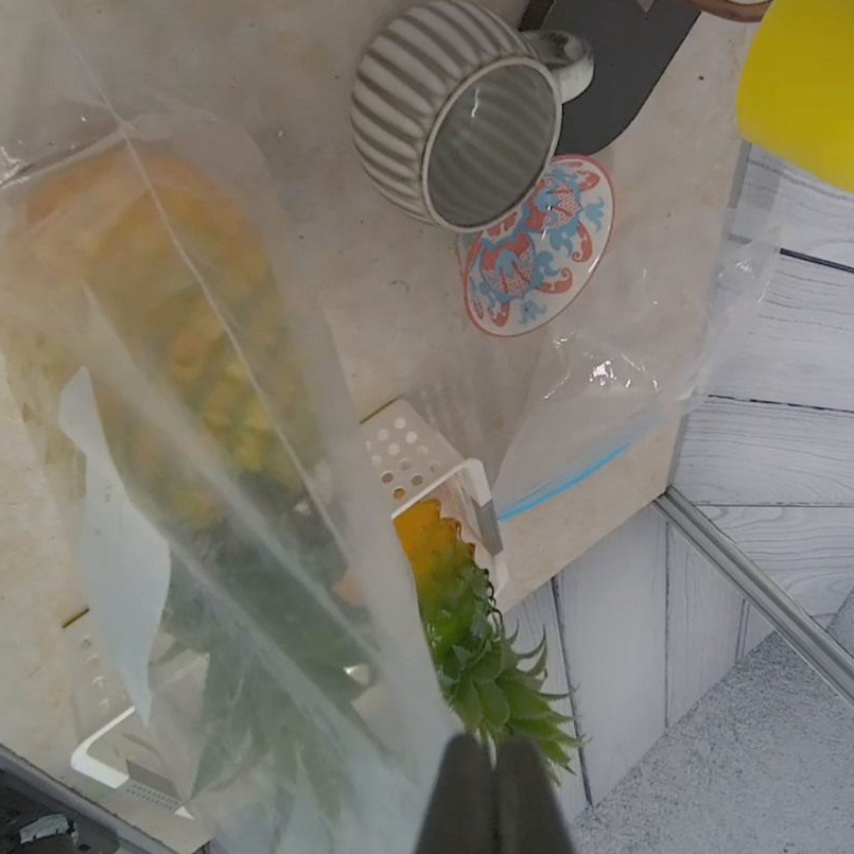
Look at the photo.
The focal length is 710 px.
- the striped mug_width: 11 centimeters
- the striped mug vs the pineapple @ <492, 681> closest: the striped mug
